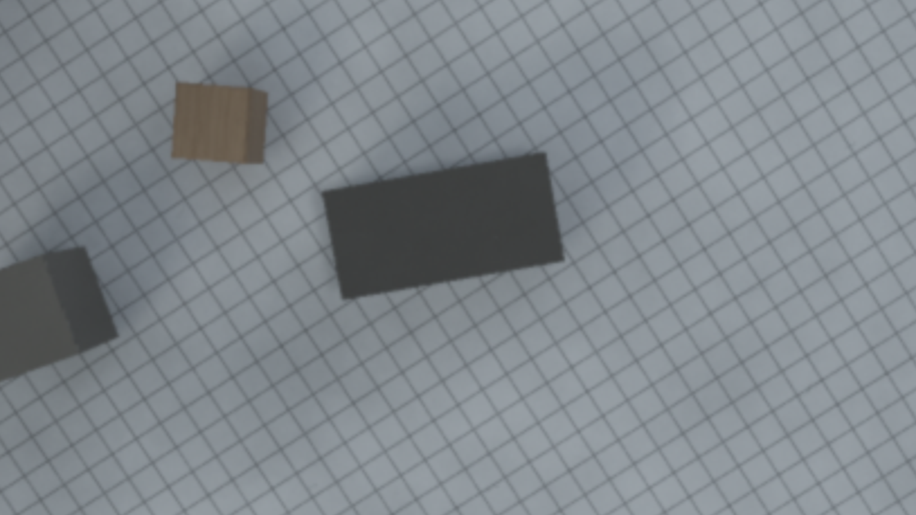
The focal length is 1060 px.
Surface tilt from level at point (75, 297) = 90°
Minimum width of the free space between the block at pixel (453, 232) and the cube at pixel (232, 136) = 3.1 centimeters
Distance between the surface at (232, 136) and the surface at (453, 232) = 9.0 centimeters
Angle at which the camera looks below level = 84°
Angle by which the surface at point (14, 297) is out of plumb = 90°
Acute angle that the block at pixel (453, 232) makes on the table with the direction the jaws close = 10°
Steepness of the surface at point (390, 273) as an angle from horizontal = 0°
